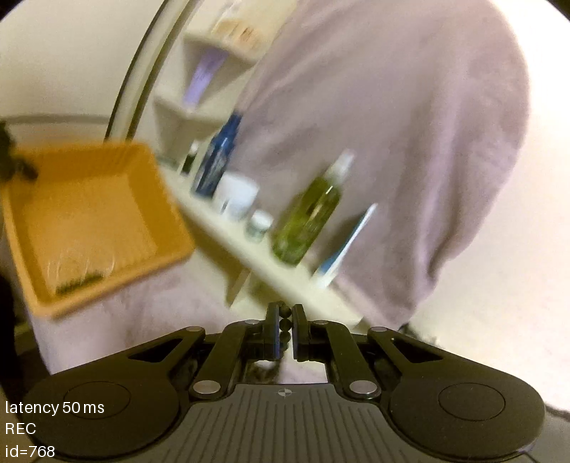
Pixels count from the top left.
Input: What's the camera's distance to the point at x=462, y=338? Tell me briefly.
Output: Somewhere near 36.4cm.
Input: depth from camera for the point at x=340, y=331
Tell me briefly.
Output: 8.6cm, roughly.
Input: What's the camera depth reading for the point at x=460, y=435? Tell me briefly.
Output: I'd say 3.3cm.
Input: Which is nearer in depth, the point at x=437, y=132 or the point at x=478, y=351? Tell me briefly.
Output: Closer: the point at x=437, y=132
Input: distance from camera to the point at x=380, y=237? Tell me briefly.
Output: I'd say 35.7cm.
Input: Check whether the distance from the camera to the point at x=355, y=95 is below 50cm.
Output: Yes
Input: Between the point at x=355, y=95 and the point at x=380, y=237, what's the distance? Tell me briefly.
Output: That's roughly 20.7cm.
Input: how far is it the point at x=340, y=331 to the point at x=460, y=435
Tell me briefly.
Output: roughly 5.6cm
